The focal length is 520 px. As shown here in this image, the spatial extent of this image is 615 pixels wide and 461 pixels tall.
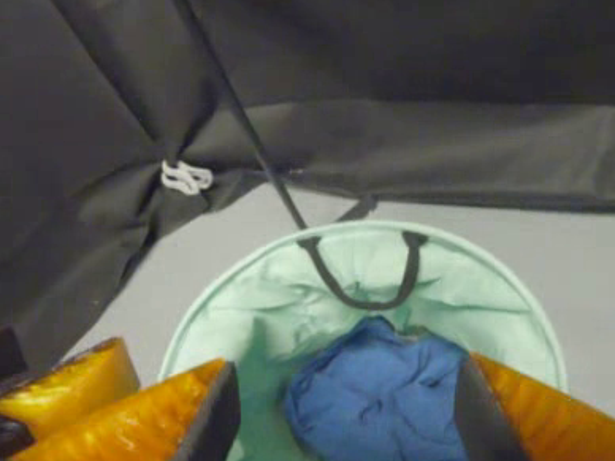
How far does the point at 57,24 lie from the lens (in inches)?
32.24

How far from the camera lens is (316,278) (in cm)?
46.4

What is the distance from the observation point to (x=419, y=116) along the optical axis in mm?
909

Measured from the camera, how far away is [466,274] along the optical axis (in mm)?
407

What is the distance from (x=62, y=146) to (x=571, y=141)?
3.364 ft

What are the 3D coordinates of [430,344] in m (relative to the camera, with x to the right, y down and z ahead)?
(0.137, 0.150, 0.553)

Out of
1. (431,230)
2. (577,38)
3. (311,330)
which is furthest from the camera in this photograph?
(577,38)

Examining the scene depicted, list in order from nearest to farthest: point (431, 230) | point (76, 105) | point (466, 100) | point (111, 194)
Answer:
point (431, 230) → point (466, 100) → point (76, 105) → point (111, 194)

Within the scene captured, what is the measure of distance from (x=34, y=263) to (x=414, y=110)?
0.94 meters

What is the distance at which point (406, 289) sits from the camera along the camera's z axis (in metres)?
0.44

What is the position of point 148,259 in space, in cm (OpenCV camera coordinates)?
(-36.6, 8.1, 112.7)

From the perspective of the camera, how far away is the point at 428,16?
0.66m

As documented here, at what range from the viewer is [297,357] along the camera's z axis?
1.774 ft

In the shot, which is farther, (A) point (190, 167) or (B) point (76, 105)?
(A) point (190, 167)

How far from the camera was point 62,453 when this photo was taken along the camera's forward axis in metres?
0.10

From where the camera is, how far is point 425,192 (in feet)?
3.35

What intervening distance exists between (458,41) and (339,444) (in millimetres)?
649

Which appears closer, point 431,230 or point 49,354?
point 431,230

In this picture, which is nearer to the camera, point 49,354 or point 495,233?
point 495,233

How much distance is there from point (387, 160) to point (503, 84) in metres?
0.33

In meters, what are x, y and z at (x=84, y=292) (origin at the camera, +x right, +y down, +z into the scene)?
(-0.523, 0.176, 1.108)

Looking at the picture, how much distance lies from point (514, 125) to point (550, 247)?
27.5 cm

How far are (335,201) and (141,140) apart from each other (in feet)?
1.53
